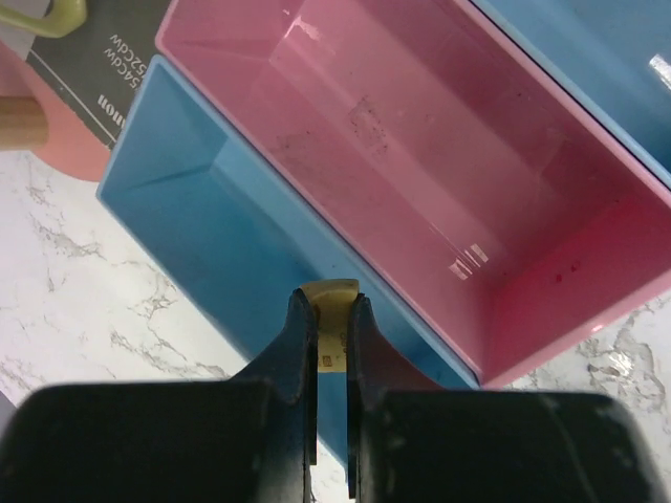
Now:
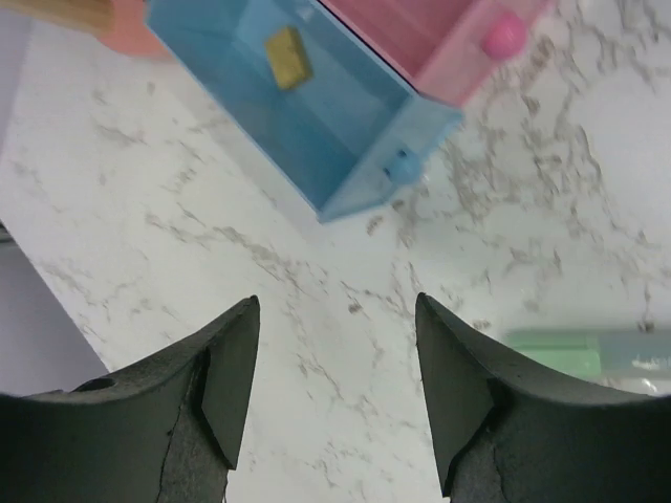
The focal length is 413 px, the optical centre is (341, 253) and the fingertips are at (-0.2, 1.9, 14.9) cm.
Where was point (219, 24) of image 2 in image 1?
[192, 162]
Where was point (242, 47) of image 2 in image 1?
[220, 178]
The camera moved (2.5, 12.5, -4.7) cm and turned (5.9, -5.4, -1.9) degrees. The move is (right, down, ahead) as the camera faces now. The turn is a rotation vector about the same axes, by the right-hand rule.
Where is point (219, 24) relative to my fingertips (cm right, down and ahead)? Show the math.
Match in image 1: (192, 162)
Lens distortion: small
Without the rotation = (192, 162) rotated by (-5.9, 5.4, 1.9) degrees = (239, 204)
Parallax in y = 204 - 24 = 180 px
Pixels from centre = 204 - 253 = -49 px
Depth = (focal length * move down - pixels from centre * move ahead) / parallax = (413 * 12.5 - (-49) * (-4.7)) / 180 = (5162.5 - 230.3) / 180 = 4932.2 / 180 = 27.4 cm
Right of the camera ≈ -8.2 cm
Down from the camera ≈ -15.4 cm
From the fingertips = (right, down, depth) - fingertips = (-8.2, -15.4, 27.4) - (-0.2, 1.9, 14.9) = (-8.0, -17.3, 12.5) cm
Between the fingers? no
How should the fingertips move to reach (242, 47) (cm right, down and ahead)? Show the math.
Match in image 1: (220, 178)
Lens distortion: small
Without the rotation = (220, 178) rotated by (-5.9, 5.4, 1.9) degrees = (264, 219)
Parallax in y = 219 - 47 = 172 px
Pixels from centre = 219 - 253 = -34 px
Depth = (focal length * move down - pixels from centre * move ahead) / parallax = (413 * 12.5 - (-34) * (-4.7)) / 172 = (5162.5 - 159.8) / 172 = 5002.7 / 172 = 29.1 cm
Right of the camera = (x - centre x) * depth / focal length = (242 - 341) * 29.1 / 413 = -7.0 cm
Down from the camera = (y - centre y) * depth / focal length = (47 - 253) * 29.1 / 413 = -14.5 cm
From the fingertips = (right, down, depth) - fingertips = (-7.0, -14.5, 29.1) - (-0.2, 1.9, 14.9) = (-6.8, -16.4, 14.2) cm
Between the fingers? no
